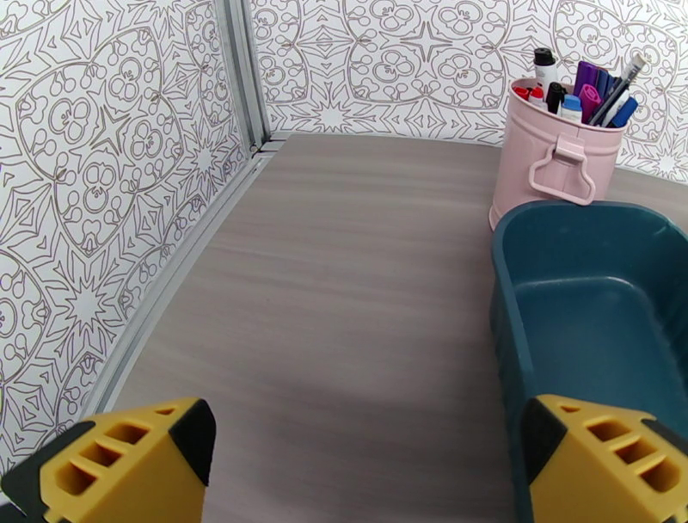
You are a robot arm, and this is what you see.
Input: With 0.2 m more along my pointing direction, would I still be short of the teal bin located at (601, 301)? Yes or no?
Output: No
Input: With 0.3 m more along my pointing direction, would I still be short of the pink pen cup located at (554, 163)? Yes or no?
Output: No
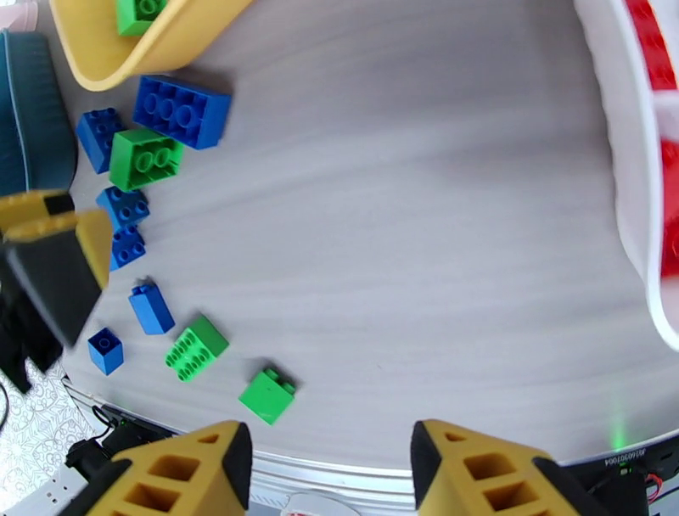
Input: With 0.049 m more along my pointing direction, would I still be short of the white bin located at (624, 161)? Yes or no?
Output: Yes
